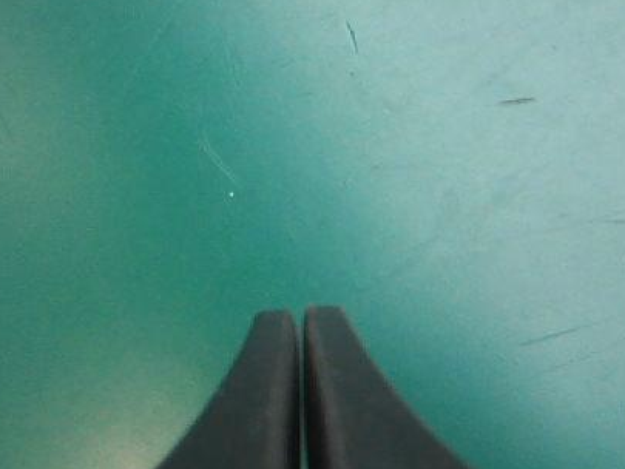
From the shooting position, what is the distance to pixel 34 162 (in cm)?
23.5

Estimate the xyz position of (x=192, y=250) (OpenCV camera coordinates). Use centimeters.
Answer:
(-3.5, 0.5, 22.1)

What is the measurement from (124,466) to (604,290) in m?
0.136

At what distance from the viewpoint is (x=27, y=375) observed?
22.5 cm

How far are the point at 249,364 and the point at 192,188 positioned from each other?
0.132 m

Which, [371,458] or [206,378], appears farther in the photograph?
[206,378]

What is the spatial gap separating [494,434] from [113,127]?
13.9cm

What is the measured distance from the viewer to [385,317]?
209mm

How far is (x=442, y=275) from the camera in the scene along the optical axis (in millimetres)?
207

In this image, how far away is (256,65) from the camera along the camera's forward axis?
0.225m

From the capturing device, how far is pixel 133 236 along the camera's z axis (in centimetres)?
22.5

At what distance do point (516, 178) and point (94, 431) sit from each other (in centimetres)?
13.6

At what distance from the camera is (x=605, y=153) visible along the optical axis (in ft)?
0.670

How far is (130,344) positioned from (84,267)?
27 mm

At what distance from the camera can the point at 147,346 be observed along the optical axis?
220 millimetres

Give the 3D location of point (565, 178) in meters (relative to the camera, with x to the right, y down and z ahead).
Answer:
(0.067, -0.015, 0.205)

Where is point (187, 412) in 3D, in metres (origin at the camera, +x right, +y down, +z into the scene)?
(-0.035, 0.049, 0.215)

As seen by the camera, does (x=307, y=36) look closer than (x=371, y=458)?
No

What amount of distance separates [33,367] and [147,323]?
0.037 metres

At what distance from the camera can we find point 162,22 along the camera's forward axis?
0.233 m
